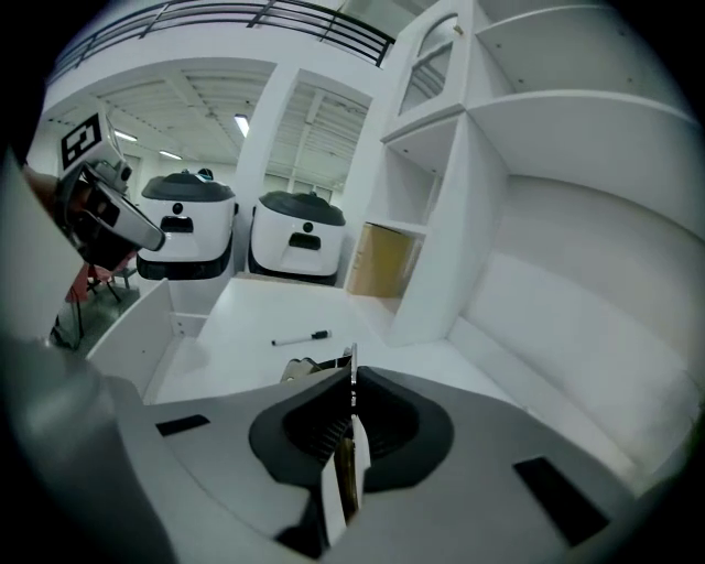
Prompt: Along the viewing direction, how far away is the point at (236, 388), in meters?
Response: 0.175 m

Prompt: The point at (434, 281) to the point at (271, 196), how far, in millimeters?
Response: 855 mm

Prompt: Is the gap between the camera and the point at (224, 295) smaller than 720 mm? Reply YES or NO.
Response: YES

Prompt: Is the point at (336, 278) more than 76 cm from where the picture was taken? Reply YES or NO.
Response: YES

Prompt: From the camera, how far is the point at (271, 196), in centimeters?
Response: 74.6 cm

